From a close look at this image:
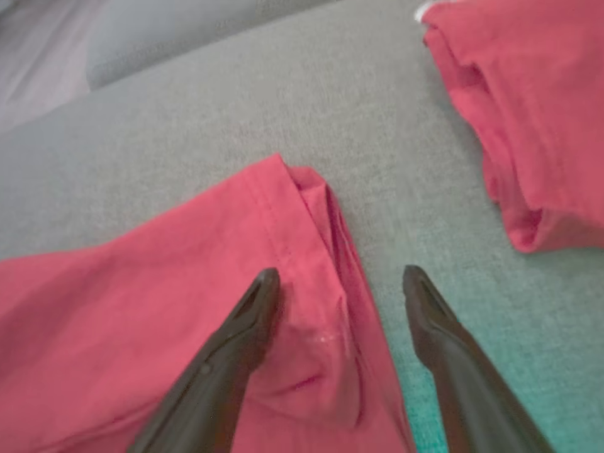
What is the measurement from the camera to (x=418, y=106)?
0.16 meters

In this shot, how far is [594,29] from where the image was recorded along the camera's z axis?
105 millimetres

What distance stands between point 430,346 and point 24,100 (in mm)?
1856

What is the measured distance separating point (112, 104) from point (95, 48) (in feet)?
0.94

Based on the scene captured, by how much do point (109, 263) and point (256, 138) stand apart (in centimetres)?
9.4

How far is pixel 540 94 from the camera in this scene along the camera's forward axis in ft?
0.34

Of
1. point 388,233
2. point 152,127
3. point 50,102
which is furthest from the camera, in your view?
point 50,102

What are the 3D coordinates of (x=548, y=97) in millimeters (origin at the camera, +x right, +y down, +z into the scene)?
(86, -46, 101)

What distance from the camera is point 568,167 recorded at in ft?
0.31

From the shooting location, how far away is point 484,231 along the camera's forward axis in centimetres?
11.3

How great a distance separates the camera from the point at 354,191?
13.9cm

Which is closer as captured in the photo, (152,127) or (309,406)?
(309,406)

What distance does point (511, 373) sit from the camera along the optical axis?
88mm

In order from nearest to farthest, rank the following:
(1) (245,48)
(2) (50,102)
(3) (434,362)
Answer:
(3) (434,362), (1) (245,48), (2) (50,102)

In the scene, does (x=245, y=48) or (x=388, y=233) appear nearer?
(x=388, y=233)

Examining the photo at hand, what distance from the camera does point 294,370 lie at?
0.10 metres

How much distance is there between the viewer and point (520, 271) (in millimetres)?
102

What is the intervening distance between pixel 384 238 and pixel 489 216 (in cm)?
4.3

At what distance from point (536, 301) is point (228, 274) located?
112mm

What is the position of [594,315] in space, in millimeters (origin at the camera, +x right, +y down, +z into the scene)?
(97, 29, 89)

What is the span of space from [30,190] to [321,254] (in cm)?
21.4

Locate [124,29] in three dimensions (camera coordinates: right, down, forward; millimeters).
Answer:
(-232, -258, 442)

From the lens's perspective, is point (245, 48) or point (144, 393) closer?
point (144, 393)
